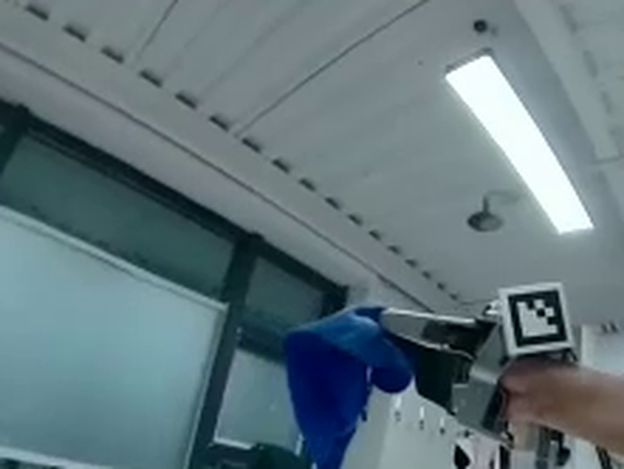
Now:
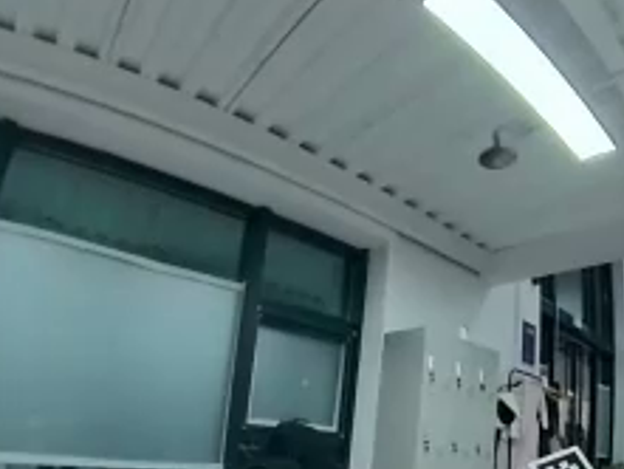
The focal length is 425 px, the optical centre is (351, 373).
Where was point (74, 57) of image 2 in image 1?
[99, 58]
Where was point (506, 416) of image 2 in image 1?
[462, 461]
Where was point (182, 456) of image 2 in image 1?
[144, 466]
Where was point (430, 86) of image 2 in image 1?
[432, 146]
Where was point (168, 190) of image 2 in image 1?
[166, 203]
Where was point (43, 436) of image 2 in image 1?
[9, 429]
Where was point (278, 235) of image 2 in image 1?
[265, 263]
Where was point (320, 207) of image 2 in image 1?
[310, 242]
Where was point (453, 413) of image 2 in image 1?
[413, 453]
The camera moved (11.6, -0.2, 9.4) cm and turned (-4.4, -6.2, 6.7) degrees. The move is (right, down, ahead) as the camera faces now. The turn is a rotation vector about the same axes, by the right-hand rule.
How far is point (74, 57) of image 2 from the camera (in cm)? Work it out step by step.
Match in image 1: (99, 58)
Lens distortion: too large to triangulate
Depth ≈ 177.4 cm
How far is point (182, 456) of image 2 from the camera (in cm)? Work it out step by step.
Match in image 1: (144, 466)
Lens distortion: too large to triangulate
Depth ≈ 262.6 cm
